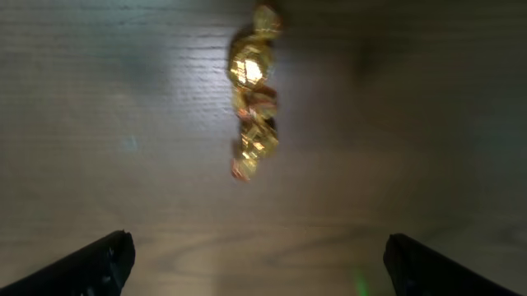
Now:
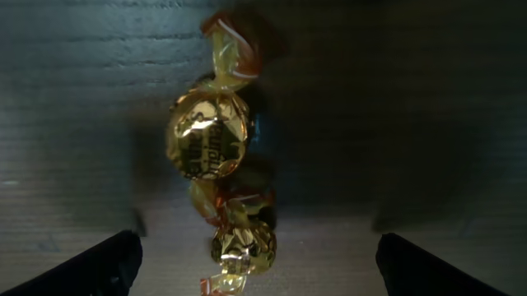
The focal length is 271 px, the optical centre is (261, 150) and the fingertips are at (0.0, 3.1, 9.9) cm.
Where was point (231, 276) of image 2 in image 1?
[251, 160]
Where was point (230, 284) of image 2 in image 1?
[250, 166]
